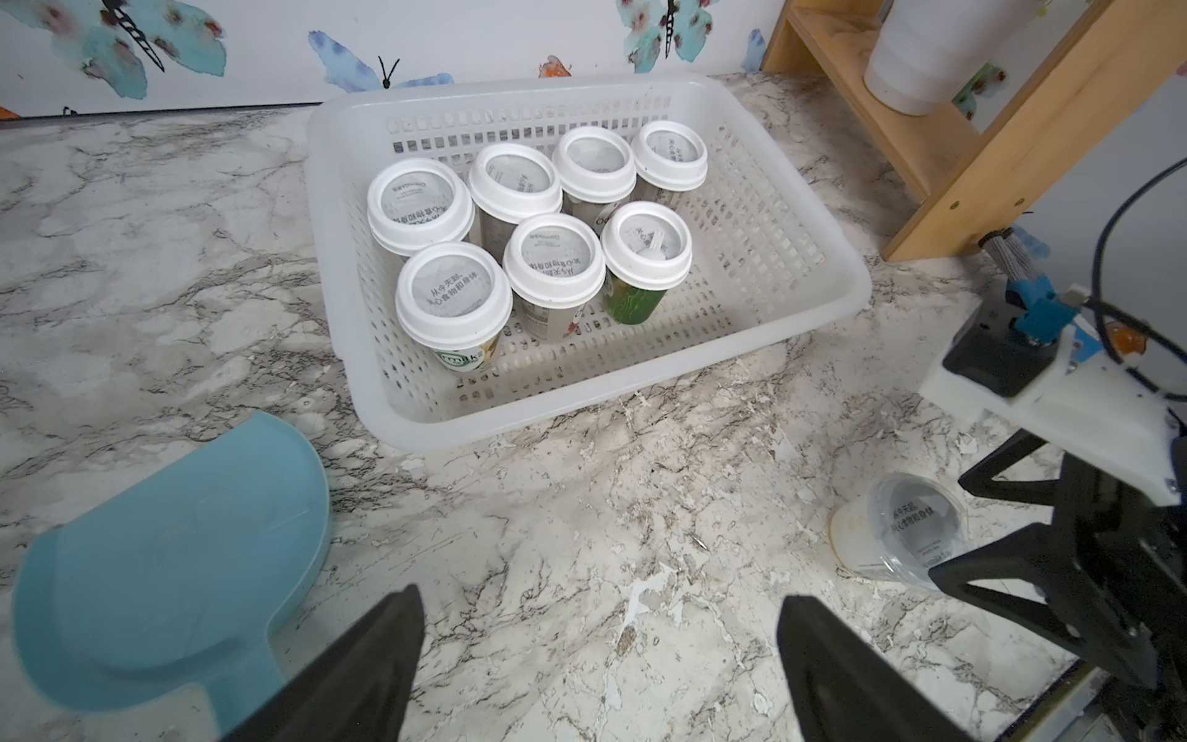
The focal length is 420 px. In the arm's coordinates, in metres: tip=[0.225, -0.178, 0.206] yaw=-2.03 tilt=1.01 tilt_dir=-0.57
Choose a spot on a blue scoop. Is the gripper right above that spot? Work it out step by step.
Blue scoop: pixel (154, 596)
Where the gripper would land: (544, 631)
Error right in the image: about -0.222 m
Error up in the image: about 0.015 m
Image right, in the arm's axes = (cos(yaw), sin(yaw)) = (cos(-2.03), sin(-2.03)) = (-0.443, -0.896)
Image up, in the arm's axes = (-sin(yaw), cos(yaw)) = (0.896, -0.443)
Move = error right * image right + error up * image up = -0.222 * (-0.443, -0.896) + 0.015 * (0.896, -0.443) = (0.112, 0.192) m
Target = tip + move = (0.225, -0.178) + (0.112, 0.192) = (0.337, 0.014) m
Distance to move = sqrt(0.112^2 + 0.192^2) = 0.222 m
Lined up (within 0.02 m)? 0.222 >= 0.02, so no
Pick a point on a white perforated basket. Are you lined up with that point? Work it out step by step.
White perforated basket: pixel (781, 276)
Where the gripper would land: (544, 631)
Error right in the image: about 0.169 m
Error up in the image: about 0.233 m
Image right, in the arm's axes = (cos(yaw), sin(yaw)) = (cos(-2.03), sin(-2.03)) = (-0.443, -0.896)
Image up, in the arm's axes = (-sin(yaw), cos(yaw)) = (0.896, -0.443)
Move = error right * image right + error up * image up = 0.169 * (-0.443, -0.896) + 0.233 * (0.896, -0.443) = (0.134, -0.255) m
Target = tip + move = (0.225, -0.178) + (0.134, -0.255) = (0.359, -0.433) m
Distance to move = sqrt(0.134^2 + (-0.255)^2) = 0.288 m
Lined up (within 0.02 m)? 0.288 >= 0.02, so no
